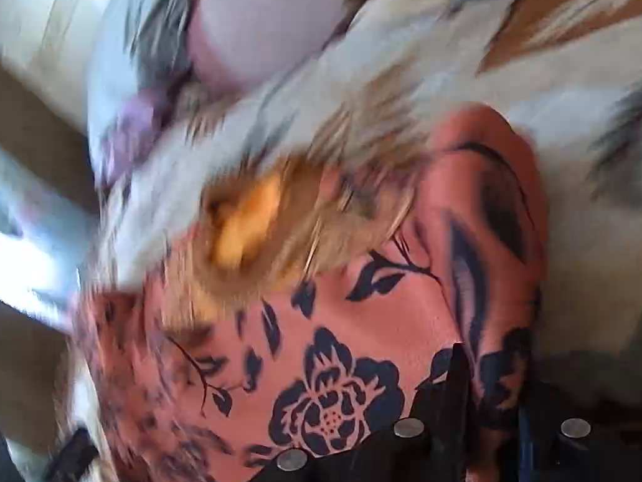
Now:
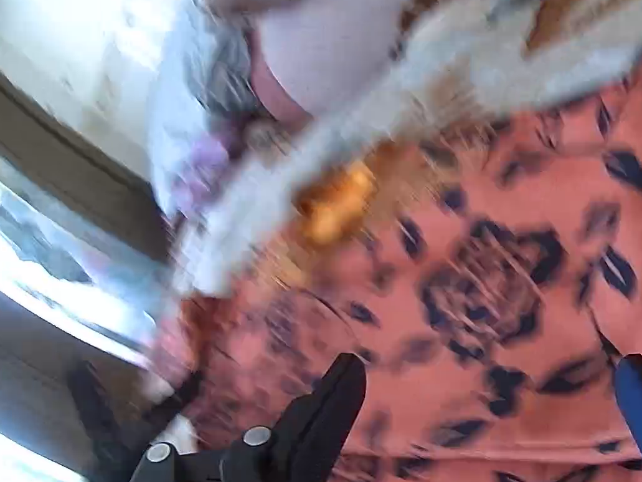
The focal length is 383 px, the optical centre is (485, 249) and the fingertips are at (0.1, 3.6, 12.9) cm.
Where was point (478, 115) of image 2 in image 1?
[408, 135]
